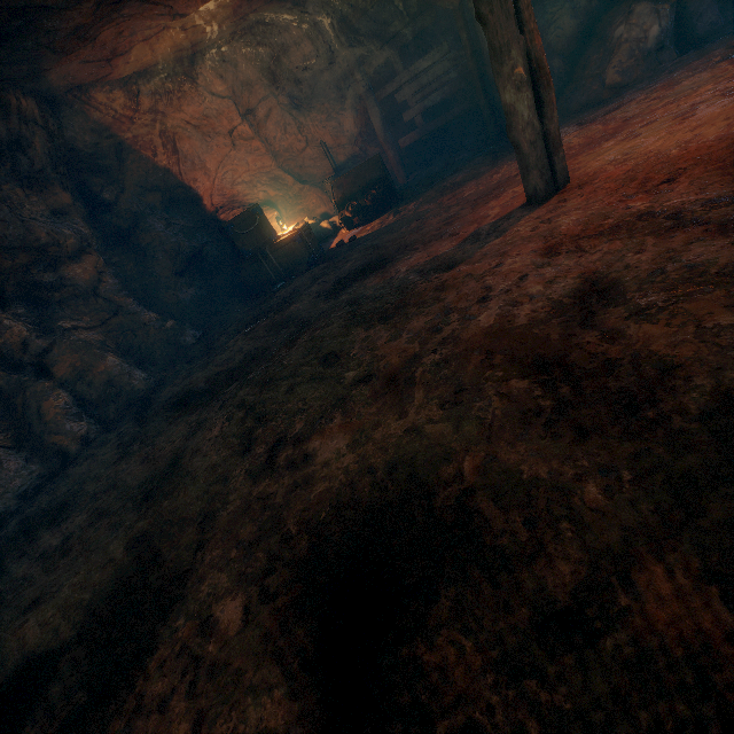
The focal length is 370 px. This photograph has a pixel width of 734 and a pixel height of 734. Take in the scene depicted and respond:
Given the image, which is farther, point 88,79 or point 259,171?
point 259,171

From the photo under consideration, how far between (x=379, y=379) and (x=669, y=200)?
2.97m

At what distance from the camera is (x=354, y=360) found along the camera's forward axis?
3438 millimetres

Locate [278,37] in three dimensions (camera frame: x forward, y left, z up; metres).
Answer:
(9.71, 2.35, 8.72)

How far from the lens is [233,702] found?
1.61m

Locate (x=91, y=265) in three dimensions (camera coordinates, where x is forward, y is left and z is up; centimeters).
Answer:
(743, 558, 205)

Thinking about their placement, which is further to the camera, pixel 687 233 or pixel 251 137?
pixel 251 137

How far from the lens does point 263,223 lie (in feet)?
28.3

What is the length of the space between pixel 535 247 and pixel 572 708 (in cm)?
358

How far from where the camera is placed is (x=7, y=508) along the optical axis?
5.00 metres

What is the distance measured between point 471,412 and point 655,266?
1.69 meters

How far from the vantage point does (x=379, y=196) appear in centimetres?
895

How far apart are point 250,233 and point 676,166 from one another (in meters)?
7.71

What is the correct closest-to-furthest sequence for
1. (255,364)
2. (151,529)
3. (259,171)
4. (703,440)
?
(703,440) → (151,529) → (255,364) → (259,171)

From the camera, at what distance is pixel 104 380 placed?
20.9 ft

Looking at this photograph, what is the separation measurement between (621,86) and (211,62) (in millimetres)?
9375

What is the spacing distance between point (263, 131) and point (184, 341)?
7500mm

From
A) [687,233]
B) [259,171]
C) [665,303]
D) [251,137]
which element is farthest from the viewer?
[259,171]

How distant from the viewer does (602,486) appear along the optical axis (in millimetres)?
1591

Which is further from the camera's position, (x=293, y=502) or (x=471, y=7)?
(x=471, y=7)

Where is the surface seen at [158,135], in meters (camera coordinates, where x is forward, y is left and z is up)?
(9.37, 5.31, 5.90)

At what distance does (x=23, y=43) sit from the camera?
5027 mm

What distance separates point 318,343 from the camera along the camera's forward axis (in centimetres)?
409
